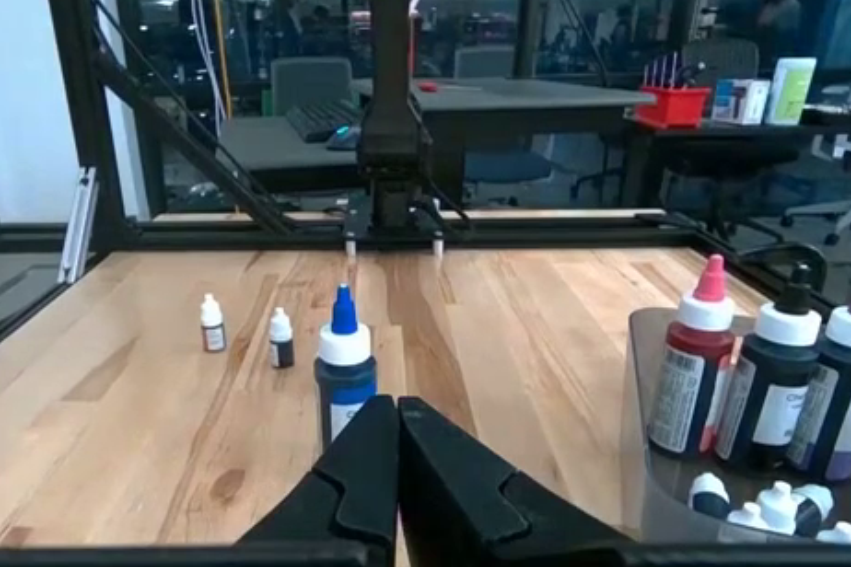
1. Suppose the blue cap at (343, 324) leans over sideways onto the red-capped bottle at (699, 339). Which side of the blue cap at (343, 324) should be propped, left or right, camera's view?
[a] left [b] right
b
2. Which way does the red-capped bottle at (699, 339) slide in the picture if it's pulled toward the blue cap at (343, 324), left or right?
[a] right [b] left
b
